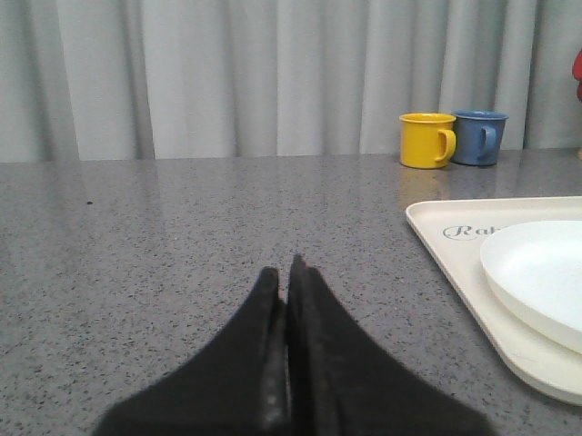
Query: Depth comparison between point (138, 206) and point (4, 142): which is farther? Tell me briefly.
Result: Probably point (4, 142).
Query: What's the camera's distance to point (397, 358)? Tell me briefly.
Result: Roughly 248 millimetres from the viewpoint.
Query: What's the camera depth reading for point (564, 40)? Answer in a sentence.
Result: It's roughly 715 millimetres from the lens.
